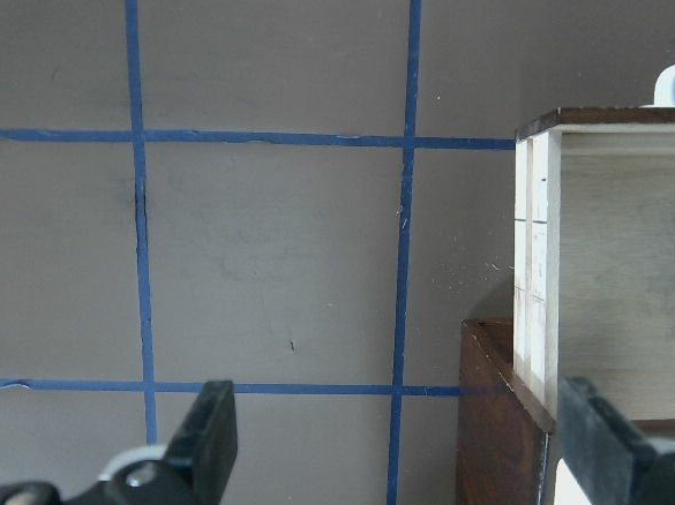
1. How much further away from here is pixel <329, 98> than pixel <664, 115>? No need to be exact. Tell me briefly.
About 17 cm further away.
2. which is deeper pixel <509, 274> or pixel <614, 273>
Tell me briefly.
Probably pixel <509, 274>.
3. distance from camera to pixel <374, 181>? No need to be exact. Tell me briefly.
Maybe 49 cm.
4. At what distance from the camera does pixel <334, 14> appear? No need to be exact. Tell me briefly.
Estimated at 46 cm.
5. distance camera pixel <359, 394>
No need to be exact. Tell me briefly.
The camera is 52 cm from pixel <359, 394>.
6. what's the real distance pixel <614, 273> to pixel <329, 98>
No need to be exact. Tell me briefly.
I get 27 cm.
